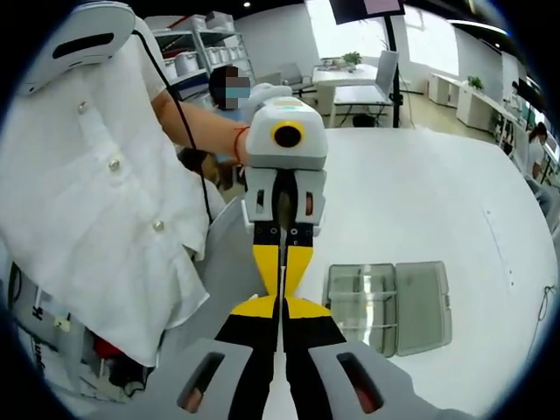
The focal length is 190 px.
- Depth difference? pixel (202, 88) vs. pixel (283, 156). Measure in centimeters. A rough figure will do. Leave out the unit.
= 170
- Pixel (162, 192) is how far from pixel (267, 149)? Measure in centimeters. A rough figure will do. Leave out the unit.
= 13
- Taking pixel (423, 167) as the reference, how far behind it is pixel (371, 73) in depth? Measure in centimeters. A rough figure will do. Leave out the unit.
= 133
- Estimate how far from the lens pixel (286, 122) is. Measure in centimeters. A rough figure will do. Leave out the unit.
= 13
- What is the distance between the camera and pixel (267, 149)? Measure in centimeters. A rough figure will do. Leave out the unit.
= 16
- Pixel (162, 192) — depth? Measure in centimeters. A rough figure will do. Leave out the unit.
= 18
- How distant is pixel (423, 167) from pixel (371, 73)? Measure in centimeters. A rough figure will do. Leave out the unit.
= 238
